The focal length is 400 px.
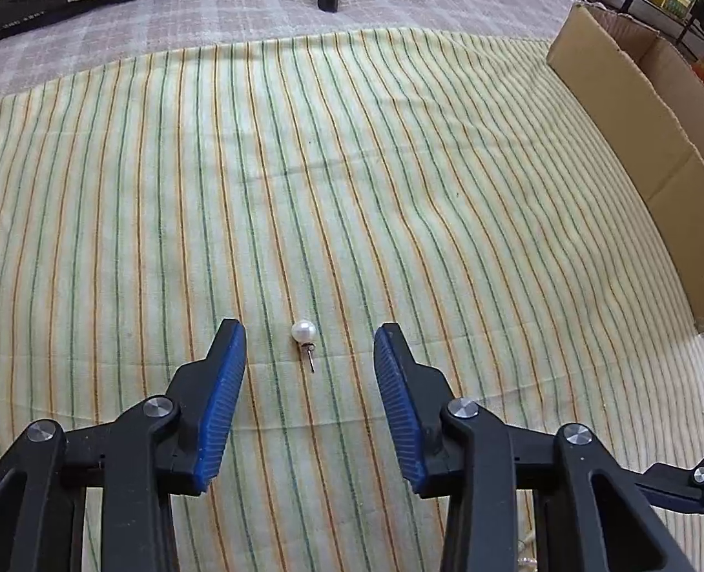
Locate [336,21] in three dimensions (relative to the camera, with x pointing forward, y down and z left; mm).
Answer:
(230, -181, 7)

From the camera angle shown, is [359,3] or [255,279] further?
[359,3]

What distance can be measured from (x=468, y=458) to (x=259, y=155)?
5.88 inches

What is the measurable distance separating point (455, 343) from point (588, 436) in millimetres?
82

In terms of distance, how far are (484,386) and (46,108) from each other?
25.3 centimetres

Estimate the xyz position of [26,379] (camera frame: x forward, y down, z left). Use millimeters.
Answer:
(107, 40, 117)

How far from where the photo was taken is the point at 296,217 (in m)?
0.160

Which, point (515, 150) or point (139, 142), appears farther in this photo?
point (515, 150)

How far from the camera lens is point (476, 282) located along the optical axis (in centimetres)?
16.5

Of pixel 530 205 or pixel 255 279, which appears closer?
pixel 255 279

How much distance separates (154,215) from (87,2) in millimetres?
218

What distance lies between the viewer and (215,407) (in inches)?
3.34

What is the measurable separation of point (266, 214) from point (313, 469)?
0.100 metres

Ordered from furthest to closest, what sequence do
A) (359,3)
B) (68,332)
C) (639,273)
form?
(359,3)
(639,273)
(68,332)

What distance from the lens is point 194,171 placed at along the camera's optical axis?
158 millimetres

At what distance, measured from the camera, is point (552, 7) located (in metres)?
0.350

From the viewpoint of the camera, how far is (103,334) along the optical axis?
4.84 inches

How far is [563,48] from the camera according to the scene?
0.795 feet

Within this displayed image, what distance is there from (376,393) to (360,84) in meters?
0.161

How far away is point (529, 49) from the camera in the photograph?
270 millimetres

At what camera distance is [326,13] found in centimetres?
23.9

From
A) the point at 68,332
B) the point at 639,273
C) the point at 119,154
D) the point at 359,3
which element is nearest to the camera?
the point at 68,332

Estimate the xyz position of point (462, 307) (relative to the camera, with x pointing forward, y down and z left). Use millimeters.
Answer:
(159, 10, -45)
